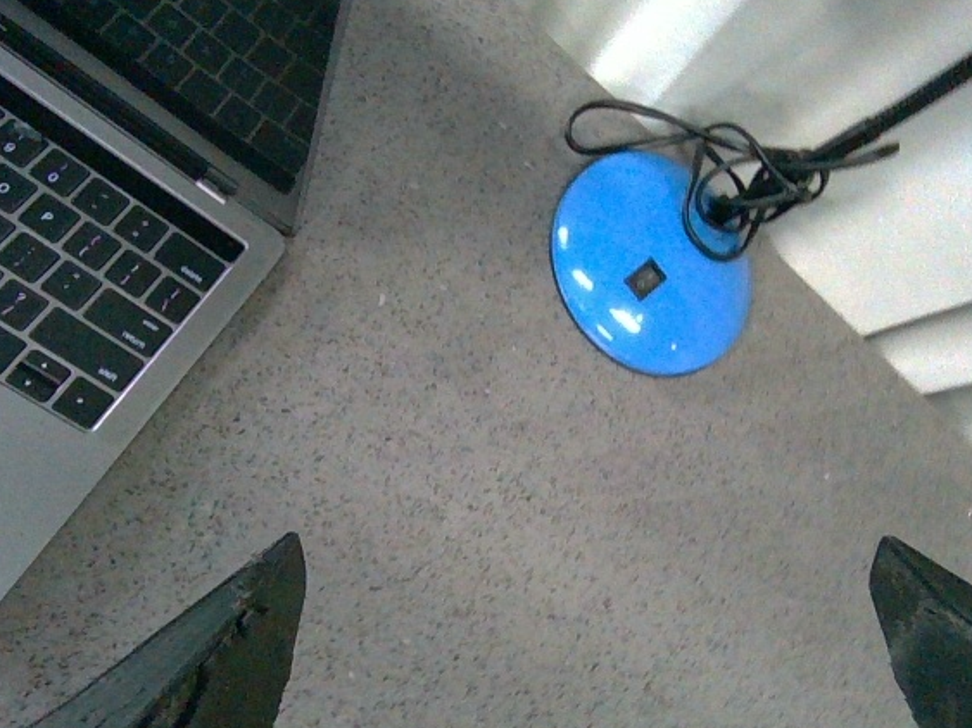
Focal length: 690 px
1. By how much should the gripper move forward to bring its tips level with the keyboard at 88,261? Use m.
0.199 meters
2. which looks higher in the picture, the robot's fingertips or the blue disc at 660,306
The blue disc at 660,306
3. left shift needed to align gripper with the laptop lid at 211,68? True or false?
True
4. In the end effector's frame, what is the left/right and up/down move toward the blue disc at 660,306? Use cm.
Right by 6.9 centimeters; down by 7.7 centimeters
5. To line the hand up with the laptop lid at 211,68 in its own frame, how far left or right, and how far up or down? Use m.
Left by 0.154 meters; up by 0.045 meters
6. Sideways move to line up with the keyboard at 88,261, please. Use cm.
Left by 18.9 centimeters
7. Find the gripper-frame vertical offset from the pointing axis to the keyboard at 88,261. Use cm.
Down by 2.3 centimeters
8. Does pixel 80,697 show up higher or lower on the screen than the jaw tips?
Lower
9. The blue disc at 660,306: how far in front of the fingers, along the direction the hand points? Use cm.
28.2 centimeters
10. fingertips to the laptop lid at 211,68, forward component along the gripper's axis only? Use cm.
27.8 centimeters
